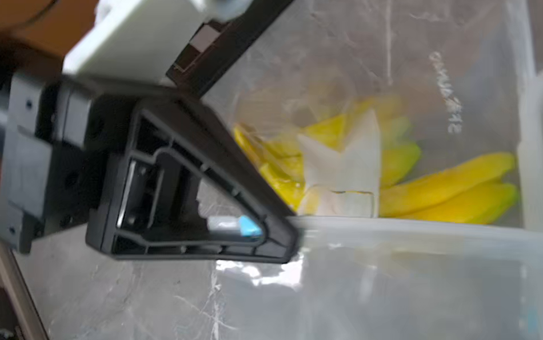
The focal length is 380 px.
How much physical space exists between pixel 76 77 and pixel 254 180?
0.075m

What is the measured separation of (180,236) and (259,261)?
0.036 metres

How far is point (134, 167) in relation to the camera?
6.25 inches

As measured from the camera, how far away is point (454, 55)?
29.9 cm

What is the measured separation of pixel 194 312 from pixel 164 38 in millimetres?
325

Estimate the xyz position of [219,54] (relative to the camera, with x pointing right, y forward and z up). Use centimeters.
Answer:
(-7.0, 56.5, 14.7)

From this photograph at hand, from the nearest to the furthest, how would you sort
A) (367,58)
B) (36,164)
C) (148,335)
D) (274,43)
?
(36,164) < (148,335) < (367,58) < (274,43)

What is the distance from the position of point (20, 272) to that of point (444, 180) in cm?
56.8

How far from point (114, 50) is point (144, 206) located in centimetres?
5.9

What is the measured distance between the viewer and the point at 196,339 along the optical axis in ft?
1.344

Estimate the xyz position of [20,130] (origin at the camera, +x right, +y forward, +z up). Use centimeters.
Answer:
(-8.6, 14.5, 1.2)

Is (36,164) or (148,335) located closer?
(36,164)

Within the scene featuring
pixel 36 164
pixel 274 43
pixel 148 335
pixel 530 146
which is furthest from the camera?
pixel 274 43

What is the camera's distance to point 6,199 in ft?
0.494

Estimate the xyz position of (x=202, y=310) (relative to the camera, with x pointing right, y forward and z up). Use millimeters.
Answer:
(-75, 423, -146)

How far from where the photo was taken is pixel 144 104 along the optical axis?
0.510 feet

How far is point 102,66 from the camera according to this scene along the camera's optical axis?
167 millimetres

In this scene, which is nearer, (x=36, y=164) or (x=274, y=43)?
(x=36, y=164)

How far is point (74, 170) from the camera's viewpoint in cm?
15.4

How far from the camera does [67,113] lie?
14.4 cm

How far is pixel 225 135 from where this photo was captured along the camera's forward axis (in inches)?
7.12

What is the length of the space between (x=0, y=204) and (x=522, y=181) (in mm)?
294

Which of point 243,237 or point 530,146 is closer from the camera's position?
point 243,237
